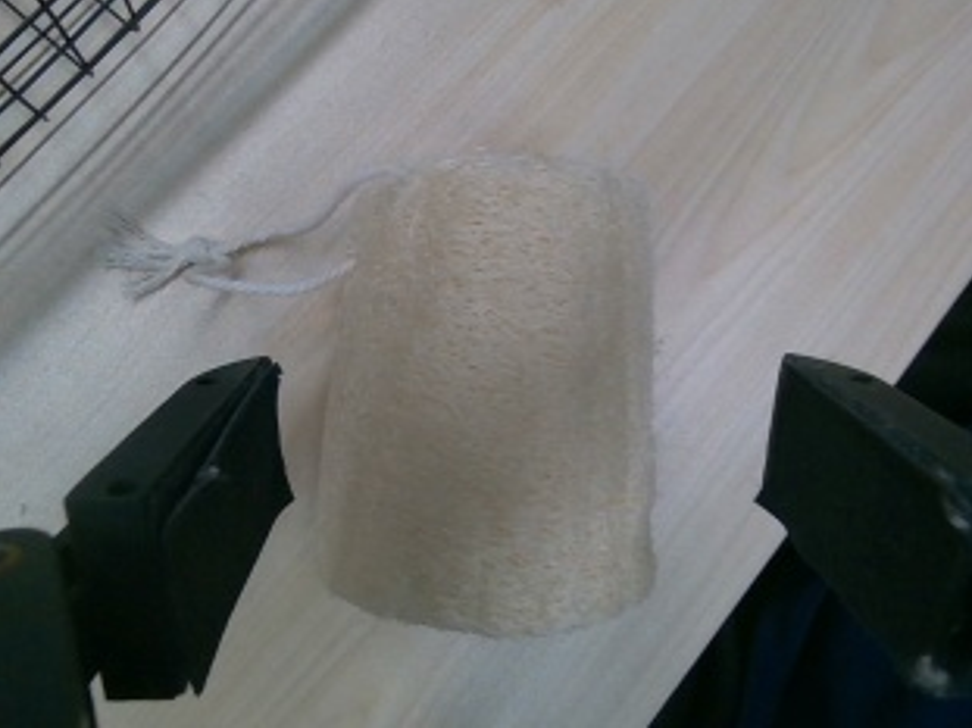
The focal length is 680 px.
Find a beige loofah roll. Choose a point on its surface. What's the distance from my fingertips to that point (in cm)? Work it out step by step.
Where the fingertips would meet: at (517, 398), depth ≈ 11.4 cm
Beige loofah roll: at (486, 501), depth ≈ 10.7 cm
Forward = object depth - fingertip depth = 10.7 - 11.4 = -0.7 cm
Right of the fingertips ≈ -0.5 cm
Down from the fingertips ≈ 1.6 cm
Total distance = sqrt(forward^2 + right^2 + down^2) = sqrt((-0.7)^2 + (-0.5)^2 + 1.6^2) = 1.8 cm
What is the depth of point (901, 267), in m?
0.204
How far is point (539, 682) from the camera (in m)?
0.179
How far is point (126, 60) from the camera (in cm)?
14.6
